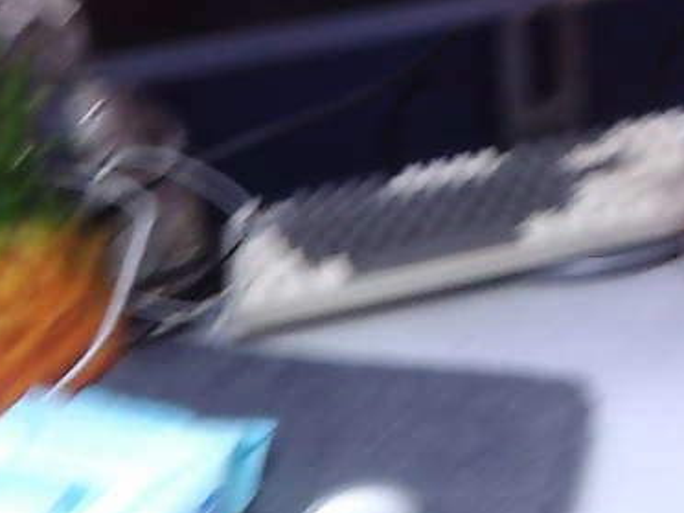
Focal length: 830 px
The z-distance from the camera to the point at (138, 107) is 57 cm.
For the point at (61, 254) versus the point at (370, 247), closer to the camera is the point at (61, 254).
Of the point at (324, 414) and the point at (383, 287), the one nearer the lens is the point at (324, 414).
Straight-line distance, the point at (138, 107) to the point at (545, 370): 31 cm.
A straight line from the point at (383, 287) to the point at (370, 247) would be 3 cm long.
